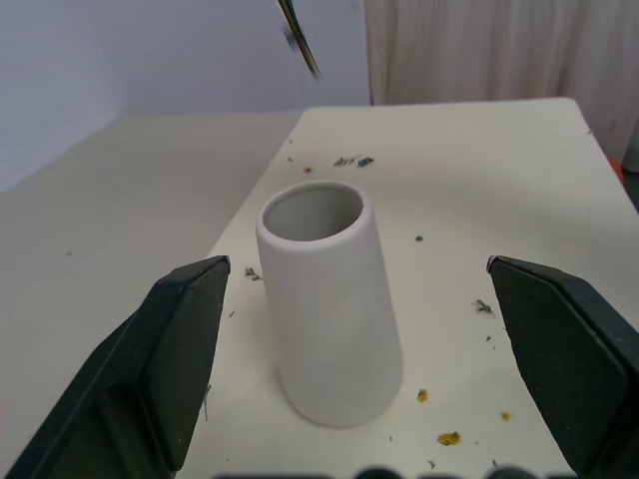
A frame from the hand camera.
Depth of the surface at (373, 319) from the viewer, in millimeters? Roughly is fine.

198 mm

Depth of the surface at (143, 442) from the viewer, in millimeters? Roughly is fine.

63 mm

Depth of the surface at (419, 417) from the viewer, in millimeters? Roughly is fine.

234 mm

Depth of the surface at (211, 359) from the viewer, in millimeters? Roughly is fine.

85 mm

Depth of the surface at (586, 127) from the viewer, in millimeters? Roughly is fine.

488 mm

Depth of the surface at (555, 80) from the viewer, in millimeters? Roughly is fine.

1321 mm

Please compute the straight-line distance between the surface at (555, 80) and the surface at (143, 442). Give it in millimeters. Roughly is fine.

1619 mm

Estimate how far from the lens the surface at (346, 298) is. Give it in millimeters. Roughly is fine.

181 mm

